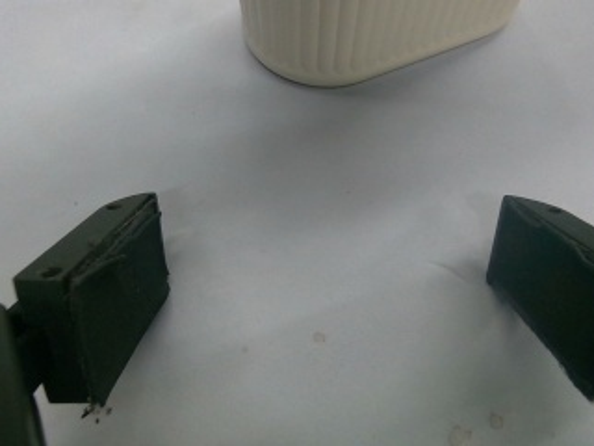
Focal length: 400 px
How far off is point (477, 420) from whoever took this picture? Tell me briefly. -> 8.9cm.
If I drew a straight line from the cream pump bottle near (374, 38) to point (587, 283), how long would it be? Tell me briefly. -> About 8.5cm apart.
Given point (45, 184) and point (511, 248), return the one farther from the camera. Tell me briefly. -> Point (45, 184) is the more distant one.
How far back from the lens is the cream pump bottle near (374, 38)? Tell me briefly. -> 11.6cm.
